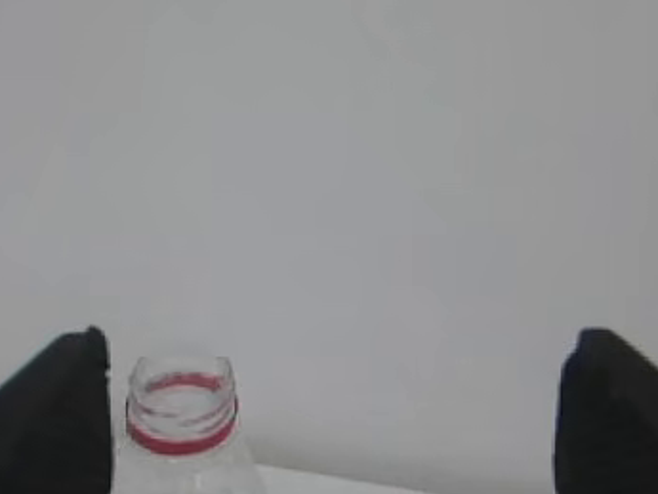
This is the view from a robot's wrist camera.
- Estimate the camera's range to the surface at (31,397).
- About 0.099 metres
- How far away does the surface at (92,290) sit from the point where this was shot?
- About 0.539 metres
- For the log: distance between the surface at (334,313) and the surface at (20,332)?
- About 0.190 metres
